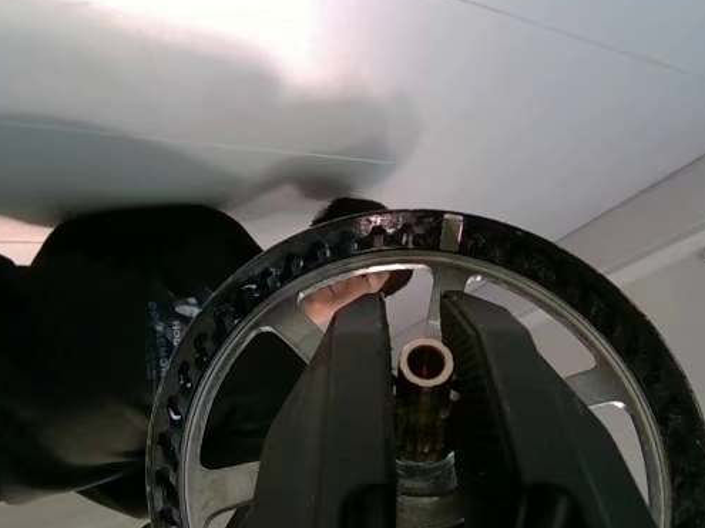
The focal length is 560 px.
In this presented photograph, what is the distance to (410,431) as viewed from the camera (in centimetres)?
8.9

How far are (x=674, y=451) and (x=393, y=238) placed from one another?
0.239 feet

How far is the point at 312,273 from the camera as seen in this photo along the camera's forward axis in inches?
4.60

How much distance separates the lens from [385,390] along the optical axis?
0.070 meters

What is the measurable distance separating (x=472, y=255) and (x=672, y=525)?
2.74 inches

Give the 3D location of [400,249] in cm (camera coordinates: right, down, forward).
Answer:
(1.0, -0.3, 11.9)

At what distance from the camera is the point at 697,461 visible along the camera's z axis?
114 millimetres

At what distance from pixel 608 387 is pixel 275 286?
0.073 metres

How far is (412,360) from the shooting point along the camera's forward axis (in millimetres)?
89

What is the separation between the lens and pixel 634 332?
11.8 cm

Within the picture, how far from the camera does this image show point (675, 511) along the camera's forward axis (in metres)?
0.114

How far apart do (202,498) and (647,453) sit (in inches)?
3.73

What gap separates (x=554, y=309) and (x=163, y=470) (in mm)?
93

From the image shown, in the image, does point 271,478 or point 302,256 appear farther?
point 302,256

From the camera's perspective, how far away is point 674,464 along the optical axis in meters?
0.114

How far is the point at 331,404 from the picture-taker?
2.67 inches

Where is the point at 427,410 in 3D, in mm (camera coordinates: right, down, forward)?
(12, 23, 86)

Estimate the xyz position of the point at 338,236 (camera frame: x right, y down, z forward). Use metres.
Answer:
(-0.003, -0.006, 0.118)

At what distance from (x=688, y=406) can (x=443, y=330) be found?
0.191 ft
